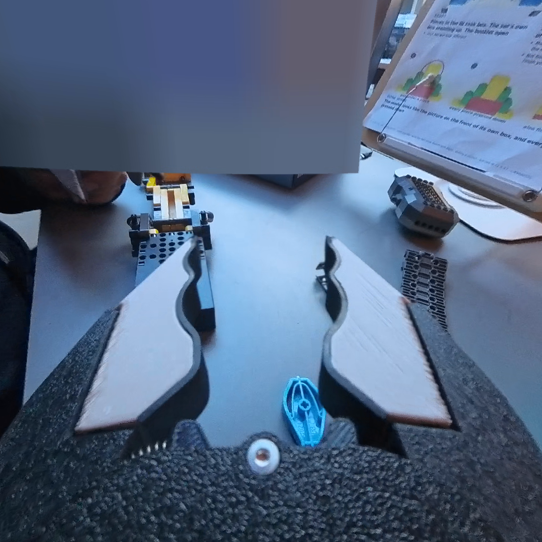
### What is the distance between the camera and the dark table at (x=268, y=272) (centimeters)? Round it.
Approx. 28 cm.

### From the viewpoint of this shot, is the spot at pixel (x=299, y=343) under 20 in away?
Yes.

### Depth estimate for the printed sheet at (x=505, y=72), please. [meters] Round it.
Approx. 0.33 m.

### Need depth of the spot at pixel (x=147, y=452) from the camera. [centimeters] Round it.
Approx. 6 cm.

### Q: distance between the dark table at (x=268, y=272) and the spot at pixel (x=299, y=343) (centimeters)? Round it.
Approx. 8 cm.

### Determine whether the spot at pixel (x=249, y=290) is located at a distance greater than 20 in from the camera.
No.

